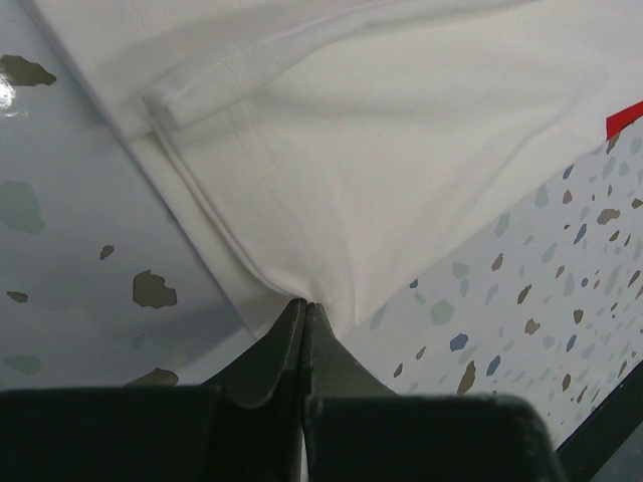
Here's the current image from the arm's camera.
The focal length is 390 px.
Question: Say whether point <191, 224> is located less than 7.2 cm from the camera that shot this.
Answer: no

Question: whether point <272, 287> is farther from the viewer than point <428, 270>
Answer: no

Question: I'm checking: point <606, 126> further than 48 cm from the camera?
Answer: no

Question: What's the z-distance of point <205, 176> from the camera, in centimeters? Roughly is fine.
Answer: roughly 13 cm

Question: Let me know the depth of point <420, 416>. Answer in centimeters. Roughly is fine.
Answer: roughly 3 cm

